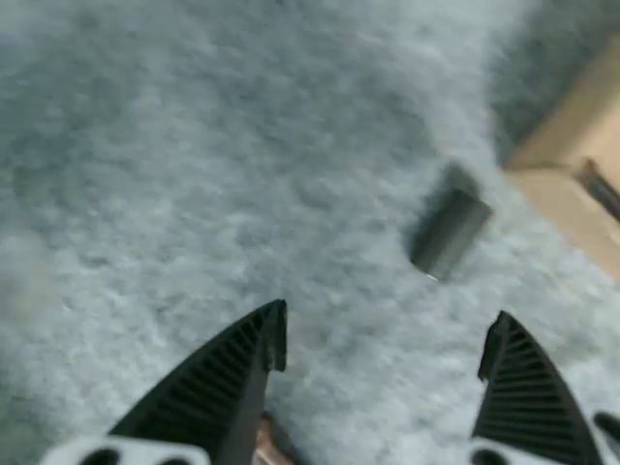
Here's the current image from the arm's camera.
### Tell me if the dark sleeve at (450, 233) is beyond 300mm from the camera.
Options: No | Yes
No

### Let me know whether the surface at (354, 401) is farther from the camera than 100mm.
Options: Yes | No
Yes

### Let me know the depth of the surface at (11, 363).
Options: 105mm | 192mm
192mm

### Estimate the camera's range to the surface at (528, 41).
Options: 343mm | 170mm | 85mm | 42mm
170mm

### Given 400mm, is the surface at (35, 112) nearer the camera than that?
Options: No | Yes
Yes

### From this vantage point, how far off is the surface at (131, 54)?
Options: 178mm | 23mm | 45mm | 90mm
178mm

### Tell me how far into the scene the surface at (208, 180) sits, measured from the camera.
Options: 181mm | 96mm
181mm

